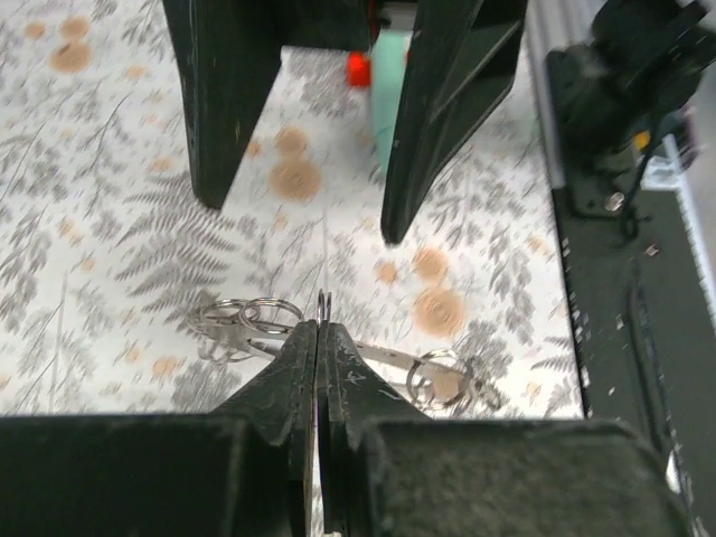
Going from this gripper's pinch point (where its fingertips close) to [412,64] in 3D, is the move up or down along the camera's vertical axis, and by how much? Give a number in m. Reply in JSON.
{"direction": "up", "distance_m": 0.074}

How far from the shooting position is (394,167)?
5.34 inches

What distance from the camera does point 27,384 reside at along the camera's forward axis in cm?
33.8

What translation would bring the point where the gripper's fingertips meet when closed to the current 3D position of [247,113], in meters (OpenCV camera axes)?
(-0.030, -0.077, 0.025)

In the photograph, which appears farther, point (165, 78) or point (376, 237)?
point (165, 78)

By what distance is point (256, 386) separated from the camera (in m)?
0.091

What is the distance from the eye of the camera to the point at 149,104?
17.64 inches

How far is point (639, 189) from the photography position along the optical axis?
0.453 metres

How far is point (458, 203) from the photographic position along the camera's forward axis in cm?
44.0

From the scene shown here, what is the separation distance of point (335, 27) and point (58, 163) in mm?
349

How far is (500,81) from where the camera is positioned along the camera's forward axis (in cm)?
16.8

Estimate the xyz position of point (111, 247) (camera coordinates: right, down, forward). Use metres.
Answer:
(-0.205, -0.017, 0.388)

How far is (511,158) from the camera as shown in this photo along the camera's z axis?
0.467 meters

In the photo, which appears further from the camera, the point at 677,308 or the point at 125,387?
the point at 677,308

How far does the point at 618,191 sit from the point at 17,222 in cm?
53.0

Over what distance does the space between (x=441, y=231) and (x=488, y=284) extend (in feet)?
0.201

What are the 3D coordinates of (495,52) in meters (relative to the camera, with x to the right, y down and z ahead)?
(0.042, -0.067, 0.150)

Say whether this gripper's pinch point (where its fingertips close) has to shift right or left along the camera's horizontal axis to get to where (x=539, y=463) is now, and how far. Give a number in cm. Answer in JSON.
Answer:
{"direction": "right", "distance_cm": 2.2}

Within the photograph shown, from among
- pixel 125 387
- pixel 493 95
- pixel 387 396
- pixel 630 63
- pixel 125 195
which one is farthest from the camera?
pixel 125 195

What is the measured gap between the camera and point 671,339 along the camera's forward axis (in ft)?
1.328

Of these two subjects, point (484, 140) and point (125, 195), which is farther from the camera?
point (484, 140)

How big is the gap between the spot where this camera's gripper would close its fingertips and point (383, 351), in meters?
0.236

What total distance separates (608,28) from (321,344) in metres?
0.397

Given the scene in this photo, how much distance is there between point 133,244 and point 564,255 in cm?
37.0

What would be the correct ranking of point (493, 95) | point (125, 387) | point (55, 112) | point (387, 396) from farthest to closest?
1. point (55, 112)
2. point (125, 387)
3. point (493, 95)
4. point (387, 396)

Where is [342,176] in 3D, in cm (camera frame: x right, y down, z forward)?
(-1.4, -8.4, 43.9)

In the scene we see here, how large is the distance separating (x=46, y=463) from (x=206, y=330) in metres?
0.354
